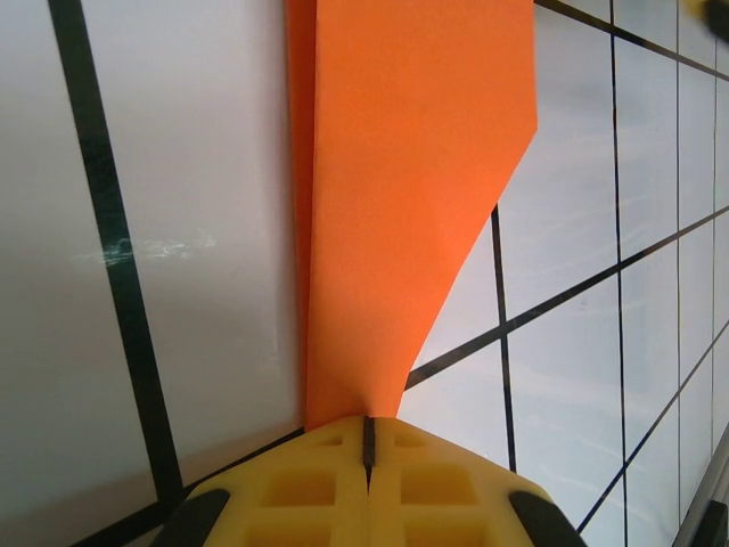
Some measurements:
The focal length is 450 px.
Q1. What would it take, sideways and vertically, for the arm to point at the paper plane located at (399, 171)? (Unit: metres) Roughly is fine.
A1. Correction is 0.01 m right and 0.05 m up.

Q2. Going 0.016 m along the direction the fingers point: short of the paper plane located at (399, 171) still? (yes/no)
A2. yes

